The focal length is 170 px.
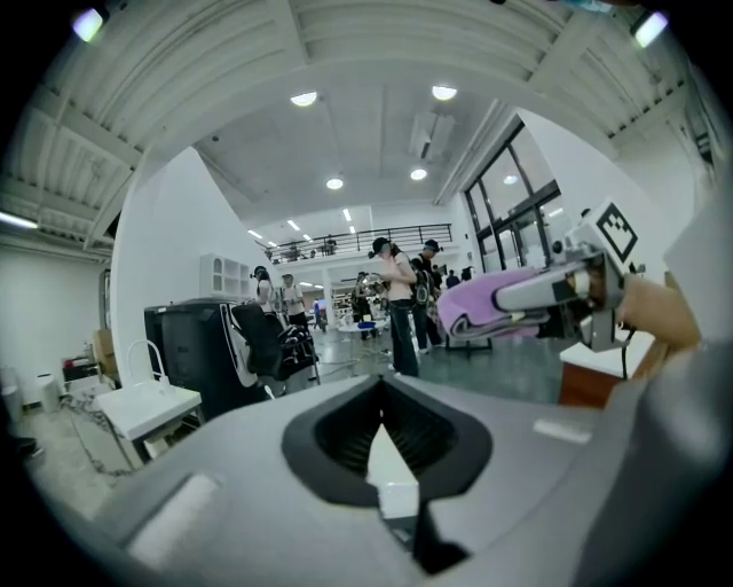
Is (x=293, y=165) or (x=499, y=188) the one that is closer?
(x=499, y=188)

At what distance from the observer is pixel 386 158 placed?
5005 millimetres

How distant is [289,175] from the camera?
503.5cm

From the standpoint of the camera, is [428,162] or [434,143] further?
[428,162]

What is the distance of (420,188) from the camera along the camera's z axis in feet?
20.607

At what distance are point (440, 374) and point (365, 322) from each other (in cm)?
104.3

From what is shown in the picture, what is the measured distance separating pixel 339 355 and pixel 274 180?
627.4 centimetres

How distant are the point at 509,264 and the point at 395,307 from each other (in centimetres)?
433.2

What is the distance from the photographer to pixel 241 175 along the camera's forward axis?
4.399m

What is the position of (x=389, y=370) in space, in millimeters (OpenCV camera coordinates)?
(183, 1001, 2018)

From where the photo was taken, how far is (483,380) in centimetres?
141.2

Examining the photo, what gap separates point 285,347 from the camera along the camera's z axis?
120.5cm

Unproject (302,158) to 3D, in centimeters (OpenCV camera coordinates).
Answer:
(-230.1, -418.6, 449.3)

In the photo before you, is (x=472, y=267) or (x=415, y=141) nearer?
(x=415, y=141)

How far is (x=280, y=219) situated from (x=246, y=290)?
5.221m

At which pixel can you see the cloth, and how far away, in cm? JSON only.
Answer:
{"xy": [487, 303], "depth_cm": 16.4}

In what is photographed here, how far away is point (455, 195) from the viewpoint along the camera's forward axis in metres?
5.692

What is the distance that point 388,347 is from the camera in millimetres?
2988
